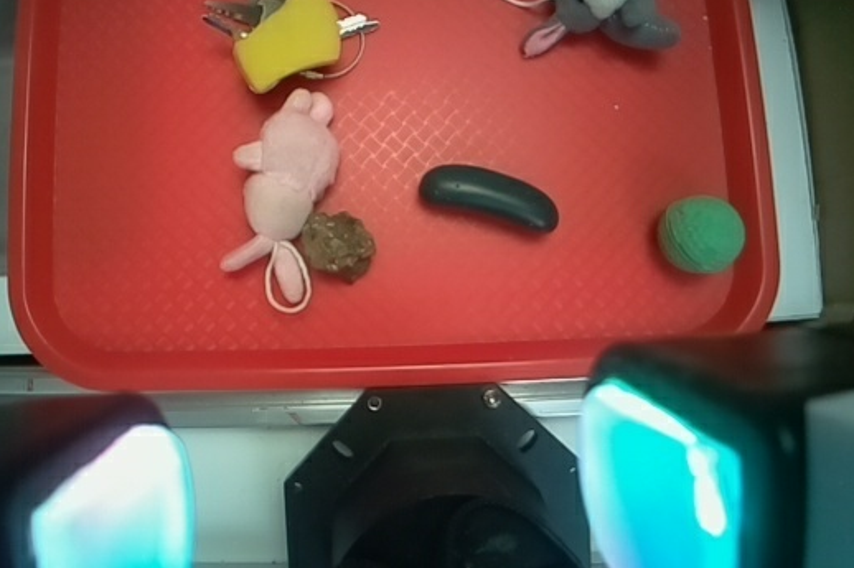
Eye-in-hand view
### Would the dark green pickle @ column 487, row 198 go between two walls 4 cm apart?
Yes.

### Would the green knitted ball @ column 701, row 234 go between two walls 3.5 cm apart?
No.

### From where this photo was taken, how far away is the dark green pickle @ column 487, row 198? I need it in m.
About 0.283 m.

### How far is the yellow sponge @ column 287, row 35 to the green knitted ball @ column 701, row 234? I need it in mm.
That's roughly 238 mm.

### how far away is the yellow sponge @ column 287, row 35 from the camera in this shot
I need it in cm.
It's 27.9 cm away.

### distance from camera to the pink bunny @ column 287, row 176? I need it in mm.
It's about 274 mm away.

